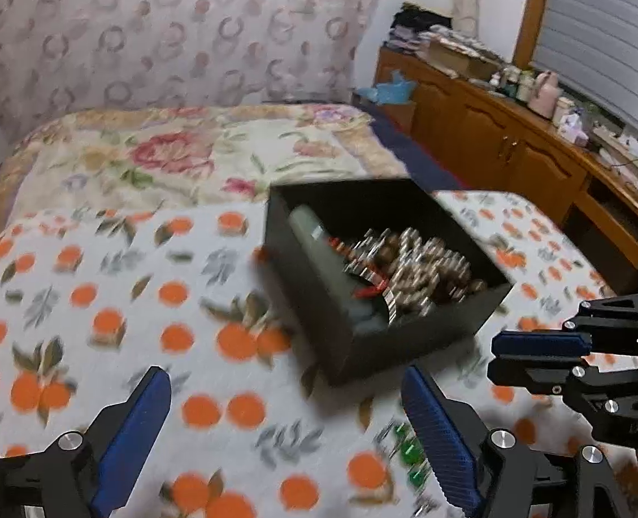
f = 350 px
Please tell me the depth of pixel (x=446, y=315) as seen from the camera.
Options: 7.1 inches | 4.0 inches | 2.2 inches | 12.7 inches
7.1 inches
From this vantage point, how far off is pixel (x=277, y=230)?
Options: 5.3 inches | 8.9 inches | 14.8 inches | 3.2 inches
8.9 inches
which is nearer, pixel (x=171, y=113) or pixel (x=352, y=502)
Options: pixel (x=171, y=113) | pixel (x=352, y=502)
pixel (x=352, y=502)
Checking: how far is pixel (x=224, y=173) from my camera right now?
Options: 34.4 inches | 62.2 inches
34.4 inches
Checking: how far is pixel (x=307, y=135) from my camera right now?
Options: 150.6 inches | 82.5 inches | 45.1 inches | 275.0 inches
45.1 inches
